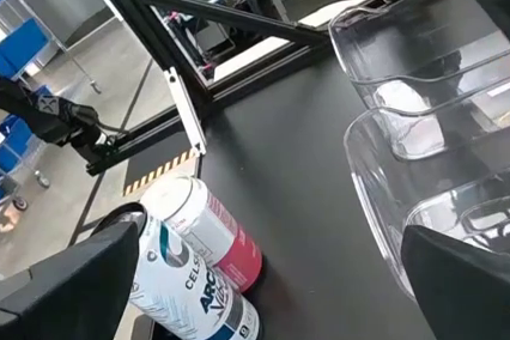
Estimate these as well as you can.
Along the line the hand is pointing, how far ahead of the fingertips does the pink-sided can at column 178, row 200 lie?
18.5 cm
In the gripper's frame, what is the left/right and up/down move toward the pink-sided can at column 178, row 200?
left by 5.5 cm and down by 7.7 cm
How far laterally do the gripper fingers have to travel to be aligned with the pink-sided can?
left by 5.5 cm
